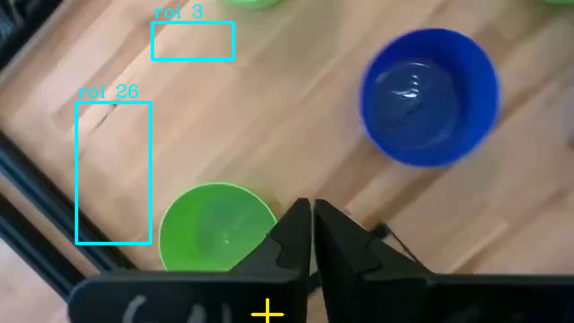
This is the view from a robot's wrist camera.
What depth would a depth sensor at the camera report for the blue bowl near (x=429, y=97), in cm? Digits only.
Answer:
29.5
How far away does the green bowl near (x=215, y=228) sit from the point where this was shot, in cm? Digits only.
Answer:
31.5
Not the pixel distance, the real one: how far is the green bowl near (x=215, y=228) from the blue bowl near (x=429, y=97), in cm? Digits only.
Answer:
26.2
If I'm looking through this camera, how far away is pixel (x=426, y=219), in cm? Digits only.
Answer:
30.9
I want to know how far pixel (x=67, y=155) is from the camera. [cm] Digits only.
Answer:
31.8
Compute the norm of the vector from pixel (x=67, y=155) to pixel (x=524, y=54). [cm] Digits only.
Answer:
49.5
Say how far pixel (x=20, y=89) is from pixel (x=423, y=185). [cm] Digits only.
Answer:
44.8
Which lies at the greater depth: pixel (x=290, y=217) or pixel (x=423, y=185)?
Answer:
pixel (x=423, y=185)
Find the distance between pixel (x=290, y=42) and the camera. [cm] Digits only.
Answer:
30.1
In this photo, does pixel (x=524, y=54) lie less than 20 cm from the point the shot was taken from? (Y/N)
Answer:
N
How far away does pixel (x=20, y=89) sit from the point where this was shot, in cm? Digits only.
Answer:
31.4
